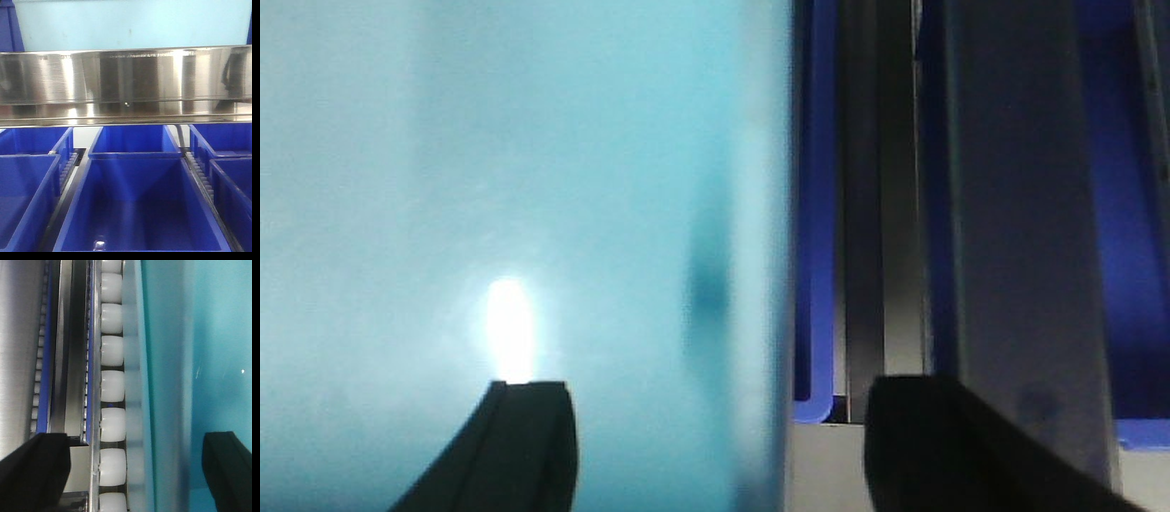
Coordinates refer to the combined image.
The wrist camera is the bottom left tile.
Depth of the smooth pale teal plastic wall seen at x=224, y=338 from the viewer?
21.5 cm

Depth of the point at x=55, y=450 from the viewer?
9.4 cm

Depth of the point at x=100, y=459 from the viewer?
21.4 cm

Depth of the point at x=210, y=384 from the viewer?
21.6 cm

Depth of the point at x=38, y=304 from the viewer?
24.3 cm

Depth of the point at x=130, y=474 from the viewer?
19.2 cm

